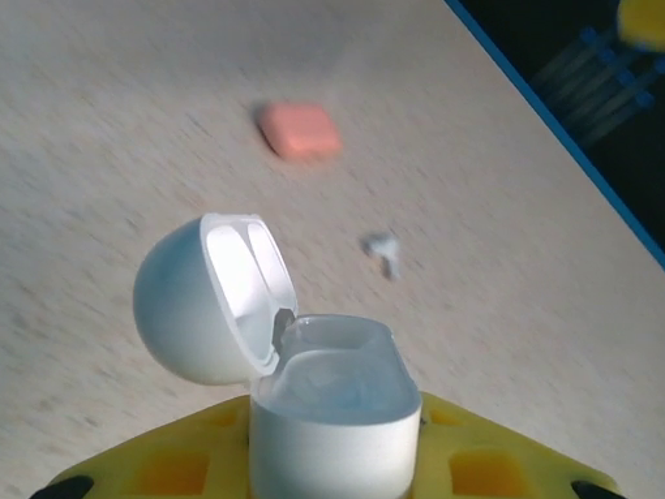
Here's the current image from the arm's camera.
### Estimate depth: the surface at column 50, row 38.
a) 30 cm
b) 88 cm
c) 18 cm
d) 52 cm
a

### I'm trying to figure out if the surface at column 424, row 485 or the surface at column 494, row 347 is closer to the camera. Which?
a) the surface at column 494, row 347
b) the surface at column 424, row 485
b

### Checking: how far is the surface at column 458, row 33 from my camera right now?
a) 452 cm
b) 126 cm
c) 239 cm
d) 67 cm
d

